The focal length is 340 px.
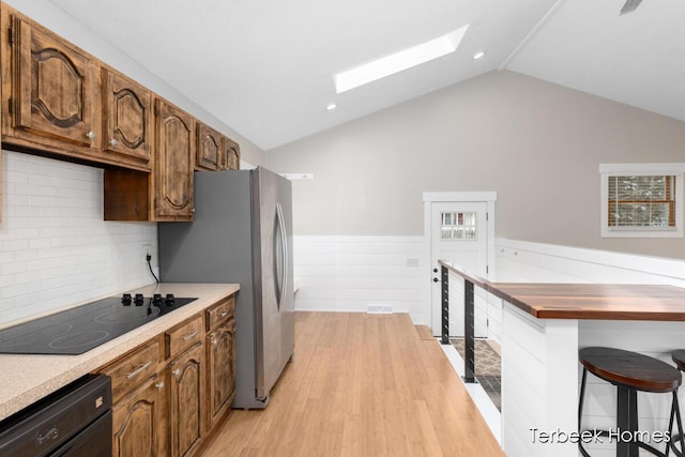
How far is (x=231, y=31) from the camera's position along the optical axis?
2316mm

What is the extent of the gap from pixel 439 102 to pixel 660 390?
178 inches

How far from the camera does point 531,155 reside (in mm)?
5016

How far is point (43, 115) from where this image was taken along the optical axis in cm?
131

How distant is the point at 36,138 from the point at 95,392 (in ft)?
3.19

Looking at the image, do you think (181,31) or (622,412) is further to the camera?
(181,31)

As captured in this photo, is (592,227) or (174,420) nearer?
(174,420)

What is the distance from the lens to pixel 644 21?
133 inches

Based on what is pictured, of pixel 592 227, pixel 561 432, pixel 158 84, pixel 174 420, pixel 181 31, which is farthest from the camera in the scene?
pixel 592 227

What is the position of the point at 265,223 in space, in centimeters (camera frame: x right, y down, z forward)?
(-58, -4, 258)

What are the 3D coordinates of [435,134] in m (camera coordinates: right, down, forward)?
(1.39, -1.41, 5.11)

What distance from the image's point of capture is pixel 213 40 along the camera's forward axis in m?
2.34

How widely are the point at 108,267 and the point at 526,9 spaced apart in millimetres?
4395

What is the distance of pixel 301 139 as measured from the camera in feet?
17.1

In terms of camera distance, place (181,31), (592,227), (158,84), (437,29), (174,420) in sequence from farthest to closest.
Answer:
(592,227)
(437,29)
(158,84)
(181,31)
(174,420)

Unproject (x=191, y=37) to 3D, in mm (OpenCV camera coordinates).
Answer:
(-1005, -1264, 2262)

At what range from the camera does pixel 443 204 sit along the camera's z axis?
5.11 m

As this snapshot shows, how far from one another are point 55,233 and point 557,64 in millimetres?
5592

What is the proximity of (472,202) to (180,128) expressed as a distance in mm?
4097

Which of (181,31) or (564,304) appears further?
(181,31)

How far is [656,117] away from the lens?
485 centimetres

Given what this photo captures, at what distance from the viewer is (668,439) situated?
1614mm

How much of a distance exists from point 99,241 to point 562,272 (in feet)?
12.7
